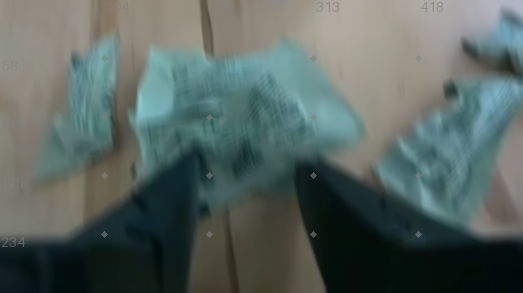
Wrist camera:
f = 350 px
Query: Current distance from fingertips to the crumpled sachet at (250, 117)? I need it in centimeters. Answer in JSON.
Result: {"result_cm": 1.7}
